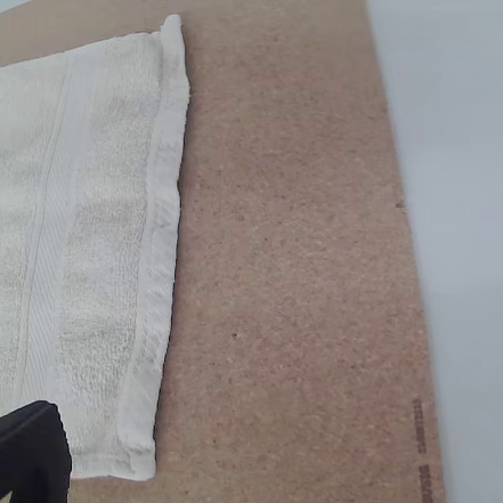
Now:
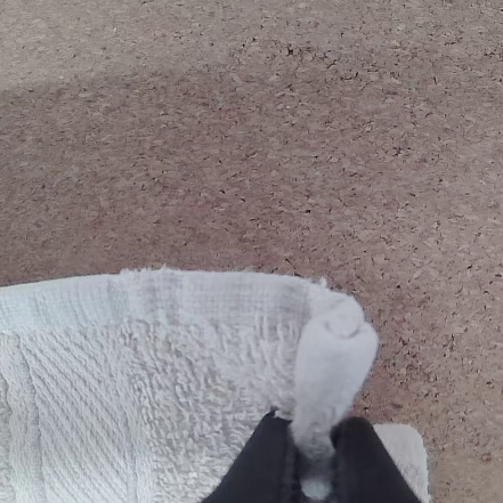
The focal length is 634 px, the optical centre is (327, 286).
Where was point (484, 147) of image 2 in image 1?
[234, 99]
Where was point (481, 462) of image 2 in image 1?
[240, 221]
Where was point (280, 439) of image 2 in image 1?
on the gripper
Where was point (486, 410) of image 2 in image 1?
[239, 197]
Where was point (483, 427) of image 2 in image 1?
[238, 205]
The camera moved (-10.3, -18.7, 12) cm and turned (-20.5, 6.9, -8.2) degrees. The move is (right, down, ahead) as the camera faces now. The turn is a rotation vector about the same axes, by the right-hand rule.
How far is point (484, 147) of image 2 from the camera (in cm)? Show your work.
Match in image 1: (234, 99)
Lens distortion: too large to triangulate
Depth by eye ≈ 14.7 cm
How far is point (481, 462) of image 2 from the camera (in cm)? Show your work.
Match in image 1: (240, 221)
Lens distortion: too large to triangulate
Depth by eye ≈ 14.6 cm
